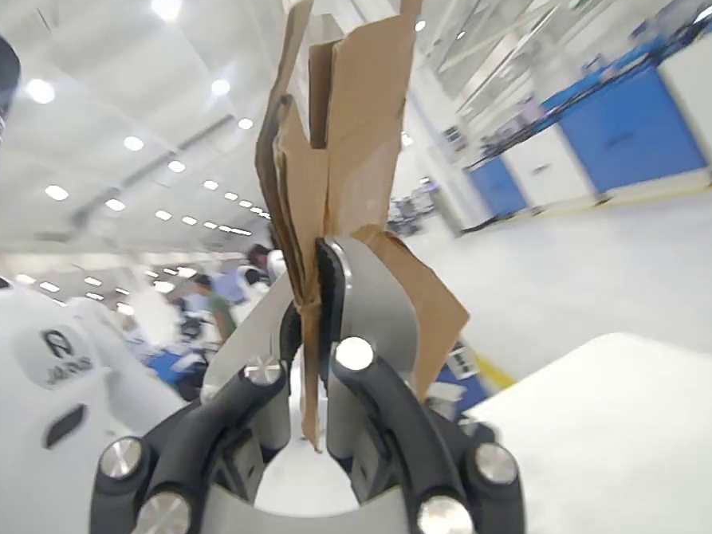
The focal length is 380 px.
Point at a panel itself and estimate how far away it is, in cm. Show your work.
Position in the image: (630, 134)
Edge pixels: (582, 166), (680, 113)
Size in pixels = √((680 - 582)² + (166 - 113)²) = 111 px
Actual size ≈ 98.7 cm
Distance from the camera = focal length × actual size / size in pixels = 380 × 98.7 / 111 = 337.9 cm
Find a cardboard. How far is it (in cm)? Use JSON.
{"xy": [325, 184], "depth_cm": 11.6}
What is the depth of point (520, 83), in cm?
517.8
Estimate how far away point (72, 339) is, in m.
0.383
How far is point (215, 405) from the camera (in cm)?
7.8
